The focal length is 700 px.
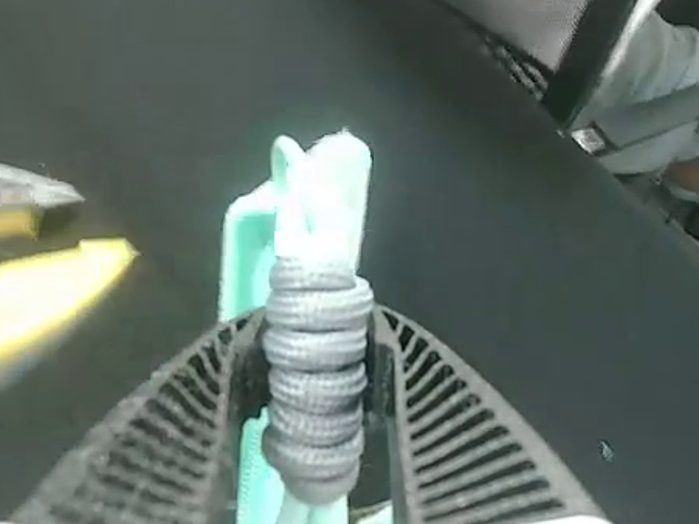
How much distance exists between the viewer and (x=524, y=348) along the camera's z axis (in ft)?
1.35

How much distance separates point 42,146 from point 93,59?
0.232ft

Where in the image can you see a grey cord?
(315,358)

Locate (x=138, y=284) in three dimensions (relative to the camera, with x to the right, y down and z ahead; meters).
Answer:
(-0.109, 0.011, 0.369)

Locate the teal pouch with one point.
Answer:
[320, 188]

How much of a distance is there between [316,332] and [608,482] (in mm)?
329

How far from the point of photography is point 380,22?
50.8 centimetres

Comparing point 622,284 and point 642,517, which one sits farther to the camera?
point 622,284

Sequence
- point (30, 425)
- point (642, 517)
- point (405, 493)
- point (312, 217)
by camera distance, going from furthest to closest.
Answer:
1. point (642, 517)
2. point (30, 425)
3. point (312, 217)
4. point (405, 493)

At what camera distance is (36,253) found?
0.36 metres

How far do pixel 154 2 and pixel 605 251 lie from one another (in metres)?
0.34

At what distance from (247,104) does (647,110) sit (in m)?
0.50

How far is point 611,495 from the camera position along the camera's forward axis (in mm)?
381

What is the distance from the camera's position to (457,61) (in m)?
0.51

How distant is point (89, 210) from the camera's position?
38.1 centimetres

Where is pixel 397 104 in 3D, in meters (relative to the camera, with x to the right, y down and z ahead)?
(0.033, -0.107, 0.474)

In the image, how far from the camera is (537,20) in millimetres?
610

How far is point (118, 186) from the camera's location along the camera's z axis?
392 mm

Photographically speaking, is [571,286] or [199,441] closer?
[199,441]
